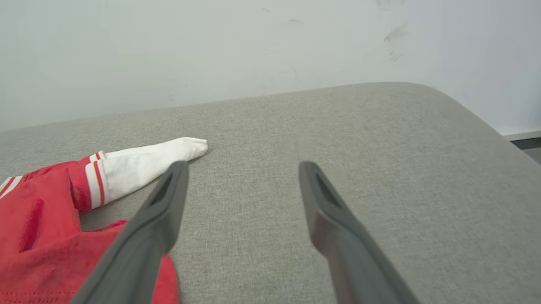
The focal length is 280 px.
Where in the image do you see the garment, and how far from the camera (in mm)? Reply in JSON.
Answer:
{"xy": [8, 259], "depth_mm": 147}

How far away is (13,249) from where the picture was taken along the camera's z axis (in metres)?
0.161

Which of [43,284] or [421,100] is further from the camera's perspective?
[421,100]

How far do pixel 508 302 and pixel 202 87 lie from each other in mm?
547

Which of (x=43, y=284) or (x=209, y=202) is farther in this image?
(x=209, y=202)

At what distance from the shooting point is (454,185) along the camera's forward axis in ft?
0.906

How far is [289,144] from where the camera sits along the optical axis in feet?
1.071

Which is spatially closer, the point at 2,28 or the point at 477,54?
the point at 2,28

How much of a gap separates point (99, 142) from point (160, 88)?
0.248m

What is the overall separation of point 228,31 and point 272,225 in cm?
41.6

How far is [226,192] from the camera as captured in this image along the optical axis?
26.9 cm

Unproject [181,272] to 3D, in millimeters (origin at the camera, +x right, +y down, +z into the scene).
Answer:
(-69, 93, 208)

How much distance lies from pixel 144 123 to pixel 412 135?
0.352m

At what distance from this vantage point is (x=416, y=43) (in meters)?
0.592

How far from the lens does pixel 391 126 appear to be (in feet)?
1.162

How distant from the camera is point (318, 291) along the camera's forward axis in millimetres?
200

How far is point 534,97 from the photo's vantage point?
2.323 feet

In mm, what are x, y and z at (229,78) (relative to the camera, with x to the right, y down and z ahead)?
(-86, -154, 579)
